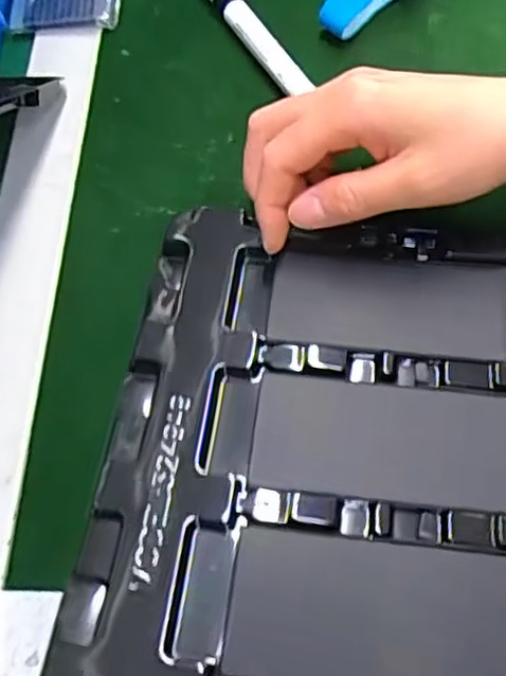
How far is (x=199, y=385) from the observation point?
29.1 centimetres

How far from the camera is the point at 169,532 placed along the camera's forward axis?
265 mm

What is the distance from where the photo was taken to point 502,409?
0.940 feet

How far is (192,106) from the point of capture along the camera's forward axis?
38.2 cm

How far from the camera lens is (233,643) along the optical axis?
25.1 cm

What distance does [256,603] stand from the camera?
257 mm

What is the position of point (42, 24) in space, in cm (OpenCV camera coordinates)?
(-12.4, -18.4, 40.3)

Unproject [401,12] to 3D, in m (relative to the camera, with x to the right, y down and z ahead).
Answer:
(0.088, -0.193, 0.391)

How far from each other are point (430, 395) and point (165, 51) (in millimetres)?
249

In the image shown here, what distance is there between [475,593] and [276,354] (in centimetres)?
11.7

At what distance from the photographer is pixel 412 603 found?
0.846 feet

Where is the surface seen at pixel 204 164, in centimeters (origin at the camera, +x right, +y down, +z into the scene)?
(-2.6, -9.3, 37.0)

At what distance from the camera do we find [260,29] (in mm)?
377

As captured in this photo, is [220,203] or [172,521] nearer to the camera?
[172,521]

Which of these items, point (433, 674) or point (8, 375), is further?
point (8, 375)

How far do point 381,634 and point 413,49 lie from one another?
0.30 meters

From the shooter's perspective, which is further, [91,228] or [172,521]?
[91,228]

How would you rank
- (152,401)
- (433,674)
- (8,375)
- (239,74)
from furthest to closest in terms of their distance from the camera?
(239,74) → (8,375) → (152,401) → (433,674)

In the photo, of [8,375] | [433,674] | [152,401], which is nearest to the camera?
[433,674]

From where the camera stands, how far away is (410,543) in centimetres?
26.6

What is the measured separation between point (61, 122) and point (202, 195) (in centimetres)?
9.2

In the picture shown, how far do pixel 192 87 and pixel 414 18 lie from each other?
0.14m

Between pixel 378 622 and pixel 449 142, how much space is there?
0.18m
